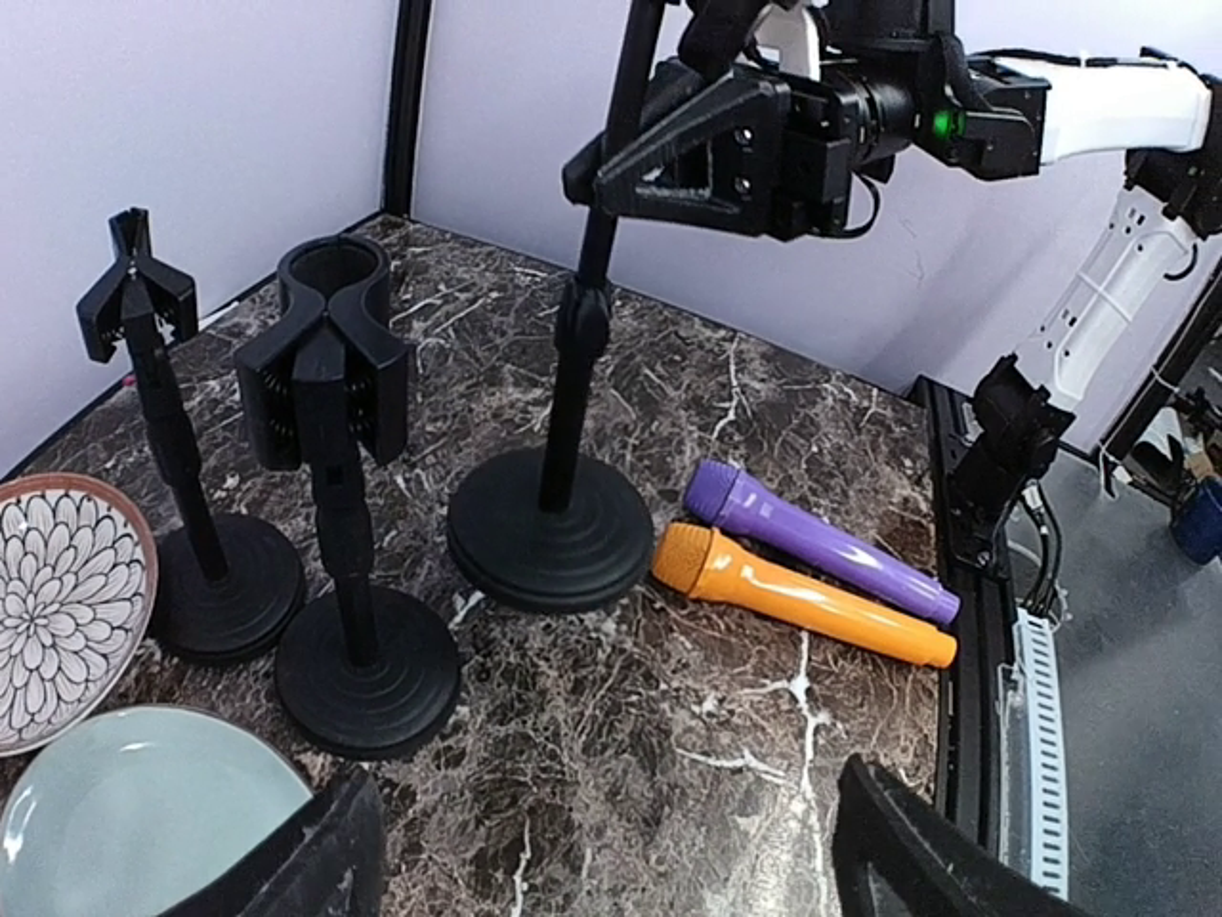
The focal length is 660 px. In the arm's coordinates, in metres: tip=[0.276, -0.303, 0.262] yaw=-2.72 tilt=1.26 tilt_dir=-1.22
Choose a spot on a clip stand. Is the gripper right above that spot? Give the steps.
Clip stand: at (231, 577)
Going straight down, the gripper lands: below the picture
Gap right in the picture ≈ -0.184 m
Gap up in the picture ≈ 0.180 m
Picture right, in the arm's axes = (cos(yaw), sin(yaw)) = (cos(-2.72), sin(-2.72)) = (-0.912, -0.409)
Picture up, in the arm's axes = (-sin(yaw), cos(yaw)) = (0.409, -0.912)
Move = gap right × picture right + gap up × picture up = -0.184 × (-0.912, -0.409) + 0.180 × (0.409, -0.912) = (0.241, -0.089) m
New position = tip + move = (0.276, -0.303) + (0.241, -0.089) = (0.517, -0.392) m
Length of the move = √(0.241² + (-0.089)²) = 0.257 m
Lined up (within 0.02 m)? 0.257 ≥ 0.02, so no
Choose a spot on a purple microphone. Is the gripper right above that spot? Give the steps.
Purple microphone: at (728, 497)
Going straight down, the gripper lands: below the picture
Gap right in the picture ≈ 0.130 m
Gap up in the picture ≈ 0.288 m
Picture right, in the arm's axes = (cos(yaw), sin(yaw)) = (cos(-2.72), sin(-2.72)) = (-0.912, -0.409)
Picture up, in the arm's axes = (-sin(yaw), cos(yaw)) = (0.409, -0.912)
Move = gap right × picture right + gap up × picture up = 0.130 × (-0.912, -0.409) + 0.288 × (0.409, -0.912) = (-0.001, -0.316) m
New position = tip + move = (0.276, -0.303) + (-0.001, -0.316) = (0.275, -0.619) m
Length of the move = √((-0.001)² + (-0.316)²) = 0.316 m
Lined up (within 0.02 m)? 0.316 ≥ 0.02, so no
